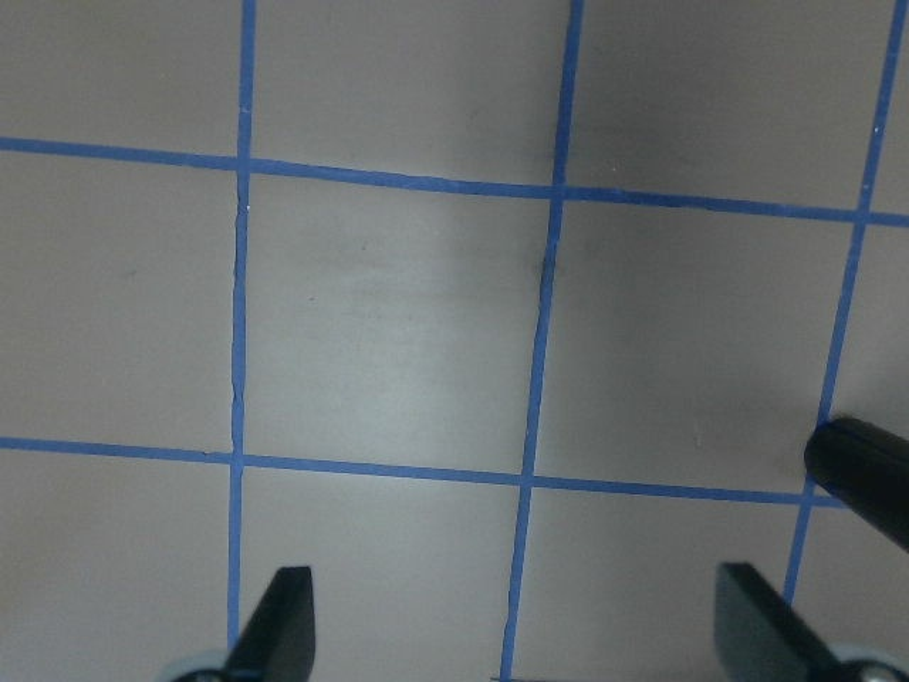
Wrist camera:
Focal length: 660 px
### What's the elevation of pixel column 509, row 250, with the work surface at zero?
Roughly 0.0cm

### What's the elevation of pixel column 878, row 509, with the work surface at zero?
Roughly 10.0cm

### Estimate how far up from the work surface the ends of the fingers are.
Roughly 37.6cm

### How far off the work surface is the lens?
Roughly 52.2cm

